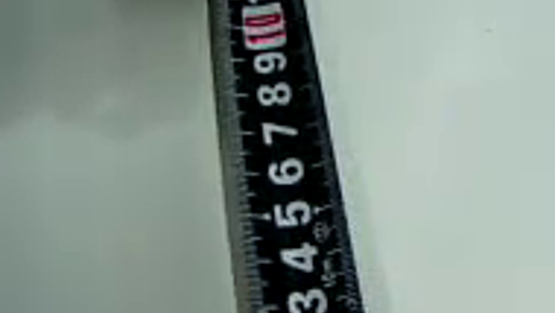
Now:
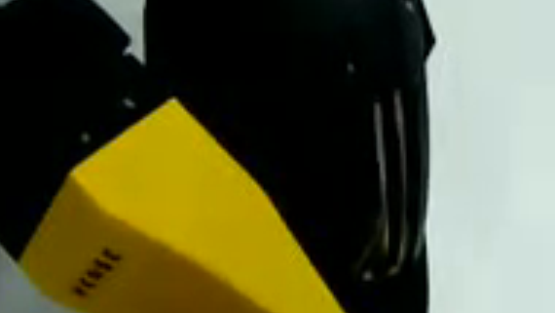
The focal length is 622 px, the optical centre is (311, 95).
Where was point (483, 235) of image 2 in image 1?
out of view
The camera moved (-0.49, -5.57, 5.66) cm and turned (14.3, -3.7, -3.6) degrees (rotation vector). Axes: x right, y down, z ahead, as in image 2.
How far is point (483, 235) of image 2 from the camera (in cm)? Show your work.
In image 1: out of view, so can't triangulate
Estimated depth ≈ 14.8 cm
